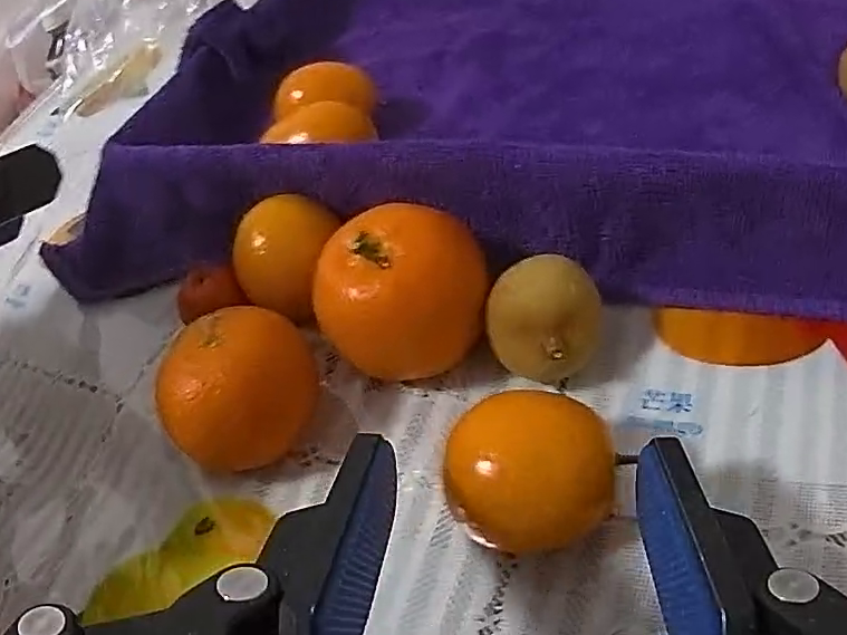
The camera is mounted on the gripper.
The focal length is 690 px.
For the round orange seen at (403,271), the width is 1.6 in.
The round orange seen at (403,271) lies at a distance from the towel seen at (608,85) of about 4.8 in.
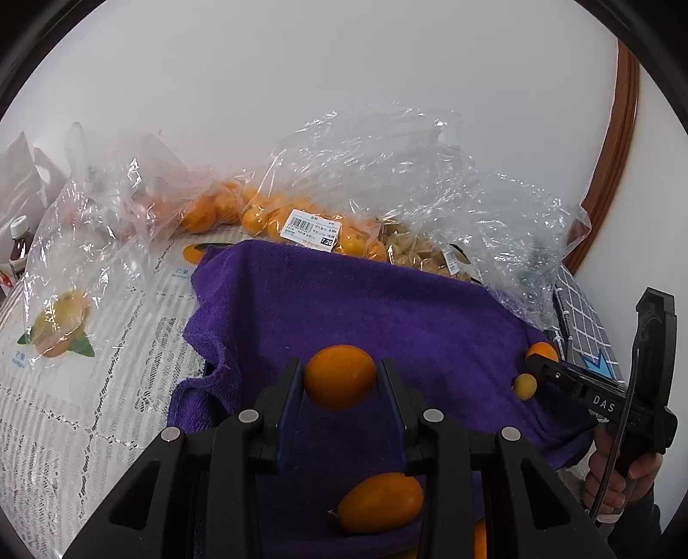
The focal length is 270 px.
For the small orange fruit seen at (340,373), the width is 1.3 in.
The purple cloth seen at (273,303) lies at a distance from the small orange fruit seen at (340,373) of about 4.0 in.
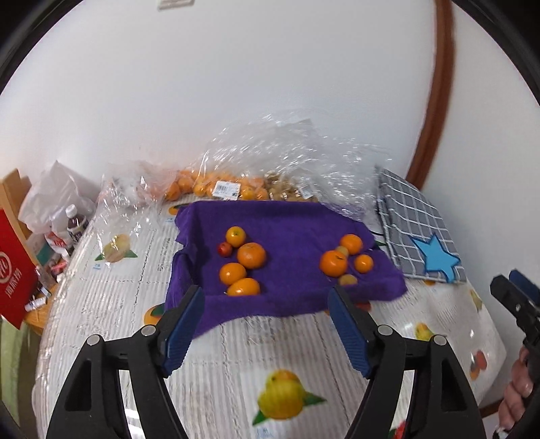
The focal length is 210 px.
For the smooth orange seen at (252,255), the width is 1.7 in.
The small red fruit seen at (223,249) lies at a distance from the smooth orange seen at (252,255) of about 1.9 in.
